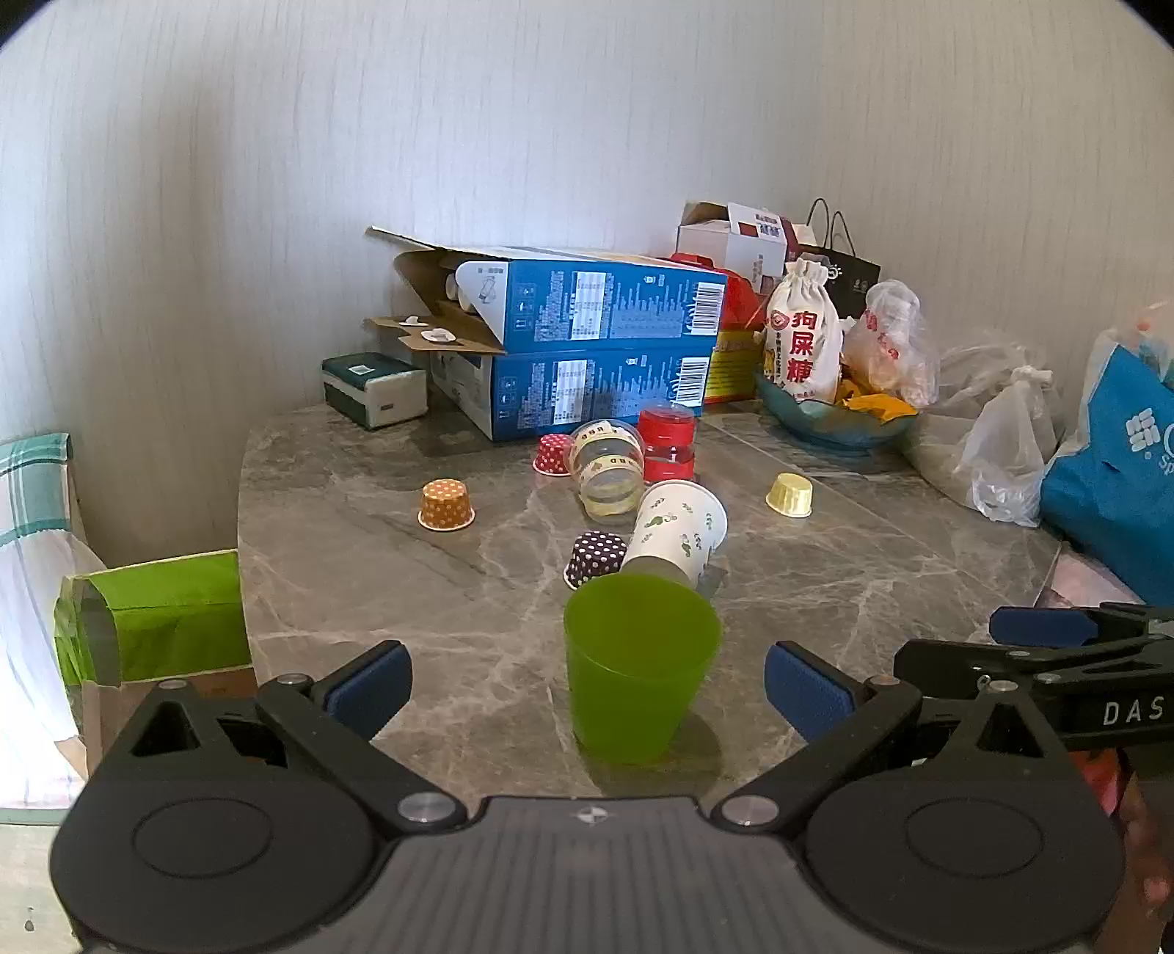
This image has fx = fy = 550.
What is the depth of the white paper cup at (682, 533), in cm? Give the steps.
Actual span ≈ 6.7 cm
Endpoints: (636, 520), (720, 544)
Apparent span = √((720 − 636)² + (544 − 520)²) = 87 px
Distance = focal length × actual span ÷ apparent span = 550 × 6.7 ÷ 87 = 42.4 cm
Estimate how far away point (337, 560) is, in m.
0.41
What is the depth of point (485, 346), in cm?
58.4
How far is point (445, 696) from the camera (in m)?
0.31
